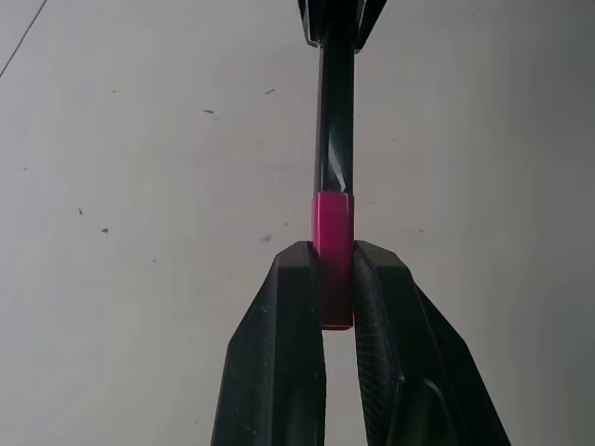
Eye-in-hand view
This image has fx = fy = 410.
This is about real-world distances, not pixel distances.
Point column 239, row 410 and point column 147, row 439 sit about 10 cm from each other.
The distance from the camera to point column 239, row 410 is 6 cm.
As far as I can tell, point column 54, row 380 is 15 cm from the camera.
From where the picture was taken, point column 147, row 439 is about 13 cm away.
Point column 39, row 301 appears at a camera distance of 17 cm.
